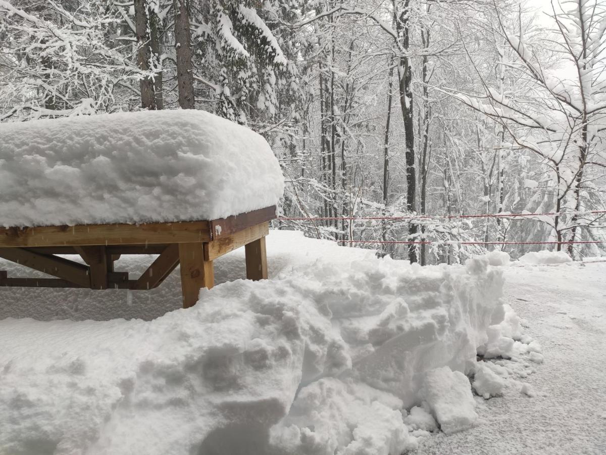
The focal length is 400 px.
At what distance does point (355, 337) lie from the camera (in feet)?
7.13

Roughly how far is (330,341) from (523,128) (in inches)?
310

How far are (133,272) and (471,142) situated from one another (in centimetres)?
1598

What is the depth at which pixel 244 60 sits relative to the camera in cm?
748

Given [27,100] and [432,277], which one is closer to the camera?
[432,277]

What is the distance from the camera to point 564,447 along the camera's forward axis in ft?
6.03

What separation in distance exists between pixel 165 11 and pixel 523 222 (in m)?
15.8

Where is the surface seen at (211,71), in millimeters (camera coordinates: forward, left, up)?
(8305, 1925, 3282)

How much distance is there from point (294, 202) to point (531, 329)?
687 cm

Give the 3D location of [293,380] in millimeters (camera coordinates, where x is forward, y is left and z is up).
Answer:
(1743, 41, -676)

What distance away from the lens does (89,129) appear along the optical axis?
2.06 metres

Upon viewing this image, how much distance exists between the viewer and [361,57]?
416 inches

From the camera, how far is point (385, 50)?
33.1ft

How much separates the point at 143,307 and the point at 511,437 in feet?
9.58

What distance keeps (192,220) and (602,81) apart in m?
7.66

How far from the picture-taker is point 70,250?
3.02m

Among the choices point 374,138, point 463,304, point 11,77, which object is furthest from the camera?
point 374,138

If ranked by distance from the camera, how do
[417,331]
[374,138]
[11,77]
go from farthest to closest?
[374,138], [11,77], [417,331]

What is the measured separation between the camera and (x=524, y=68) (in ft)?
22.0

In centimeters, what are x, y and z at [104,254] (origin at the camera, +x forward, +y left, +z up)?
(284, 143, -19)

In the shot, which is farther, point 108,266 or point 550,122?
point 550,122

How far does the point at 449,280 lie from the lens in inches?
99.7

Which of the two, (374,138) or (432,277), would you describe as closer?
(432,277)
